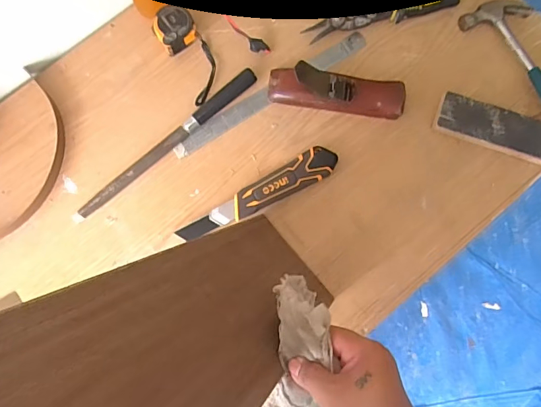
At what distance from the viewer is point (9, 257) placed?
24.34 inches

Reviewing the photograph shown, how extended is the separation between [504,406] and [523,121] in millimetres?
865

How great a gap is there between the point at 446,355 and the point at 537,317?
0.897 feet

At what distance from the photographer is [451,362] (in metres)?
1.18

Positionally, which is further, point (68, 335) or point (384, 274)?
point (384, 274)

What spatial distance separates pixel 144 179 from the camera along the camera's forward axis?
25.32 inches

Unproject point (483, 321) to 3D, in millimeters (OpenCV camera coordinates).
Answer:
(578, 319, 1205)

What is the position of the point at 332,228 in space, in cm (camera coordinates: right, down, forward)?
(8.8, 3.5, 63.1)

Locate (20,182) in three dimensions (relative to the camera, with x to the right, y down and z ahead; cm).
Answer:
(-36.2, -3.1, 64.3)

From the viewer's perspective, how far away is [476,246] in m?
1.25

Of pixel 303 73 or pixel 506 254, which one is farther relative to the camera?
pixel 506 254

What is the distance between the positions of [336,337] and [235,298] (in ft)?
0.33

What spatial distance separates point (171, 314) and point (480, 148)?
514 millimetres

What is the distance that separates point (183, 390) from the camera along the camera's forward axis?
30.6 cm

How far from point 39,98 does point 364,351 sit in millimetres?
587

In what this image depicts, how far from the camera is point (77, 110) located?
0.67m

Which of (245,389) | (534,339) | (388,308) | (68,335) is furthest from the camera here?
(534,339)

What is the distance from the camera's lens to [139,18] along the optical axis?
2.238 feet

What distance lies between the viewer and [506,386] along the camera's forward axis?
1.17m

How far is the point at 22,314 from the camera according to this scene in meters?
0.26

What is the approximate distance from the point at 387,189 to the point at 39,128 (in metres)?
0.52

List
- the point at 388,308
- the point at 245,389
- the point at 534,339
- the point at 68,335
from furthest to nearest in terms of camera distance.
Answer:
1. the point at 534,339
2. the point at 388,308
3. the point at 245,389
4. the point at 68,335
